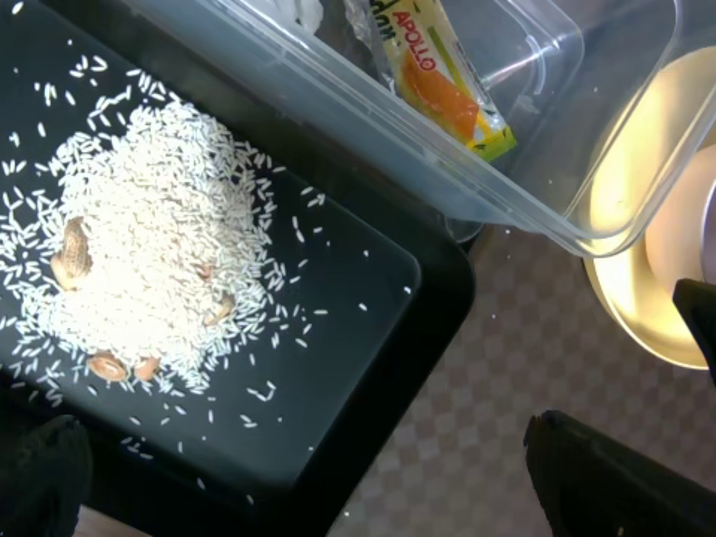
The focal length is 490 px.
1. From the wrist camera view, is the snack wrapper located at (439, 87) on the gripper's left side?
No
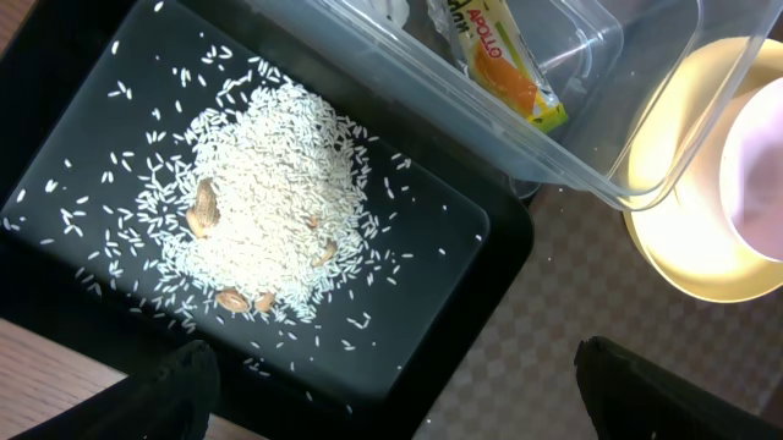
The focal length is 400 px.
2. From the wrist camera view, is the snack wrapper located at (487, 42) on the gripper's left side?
No
